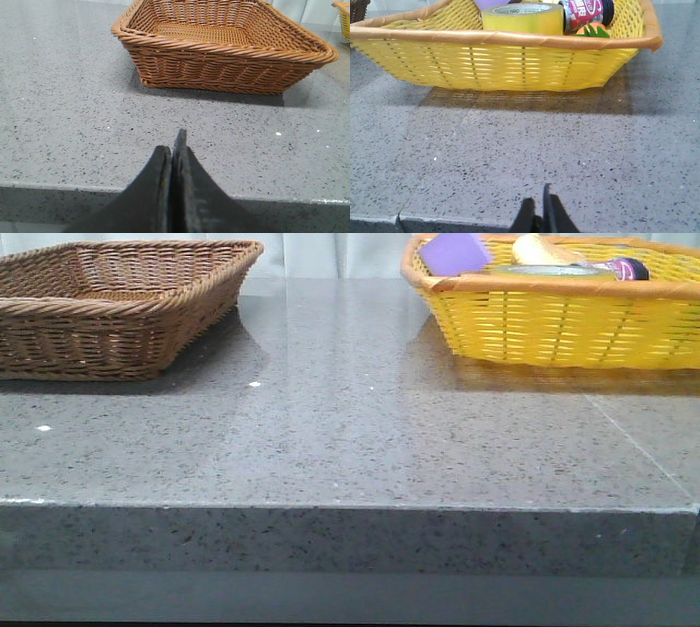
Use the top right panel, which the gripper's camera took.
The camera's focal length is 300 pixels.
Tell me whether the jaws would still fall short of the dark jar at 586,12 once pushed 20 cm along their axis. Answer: Yes
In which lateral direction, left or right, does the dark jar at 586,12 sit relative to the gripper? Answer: Right
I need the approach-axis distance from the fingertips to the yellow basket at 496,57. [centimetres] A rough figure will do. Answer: About 18 cm
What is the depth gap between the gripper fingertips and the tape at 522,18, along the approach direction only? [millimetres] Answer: About 294 mm
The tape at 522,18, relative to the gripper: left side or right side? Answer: Left
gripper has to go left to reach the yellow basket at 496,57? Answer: Yes
